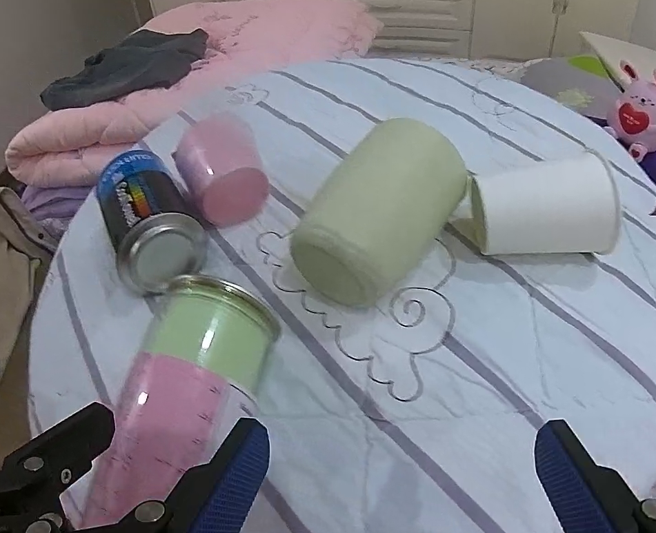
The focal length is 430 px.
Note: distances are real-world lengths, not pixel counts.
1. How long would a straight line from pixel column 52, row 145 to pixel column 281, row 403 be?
~1098 millimetres
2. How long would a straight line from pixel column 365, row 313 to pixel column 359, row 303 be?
~12 millimetres
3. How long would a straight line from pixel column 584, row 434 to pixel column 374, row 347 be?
~126 millimetres
